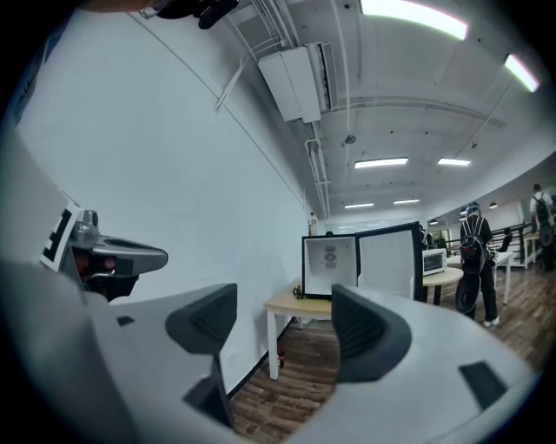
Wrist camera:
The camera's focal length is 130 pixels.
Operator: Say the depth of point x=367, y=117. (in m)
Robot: About 2.048 metres
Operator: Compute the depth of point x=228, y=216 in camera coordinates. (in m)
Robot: About 0.827 metres
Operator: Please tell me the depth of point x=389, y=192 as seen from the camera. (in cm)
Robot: About 474.8 centimetres
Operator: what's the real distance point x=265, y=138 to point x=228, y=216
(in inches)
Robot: About 49.4 inches
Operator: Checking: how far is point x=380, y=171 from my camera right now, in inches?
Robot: About 146.0 inches
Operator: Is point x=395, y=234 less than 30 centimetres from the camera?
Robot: No
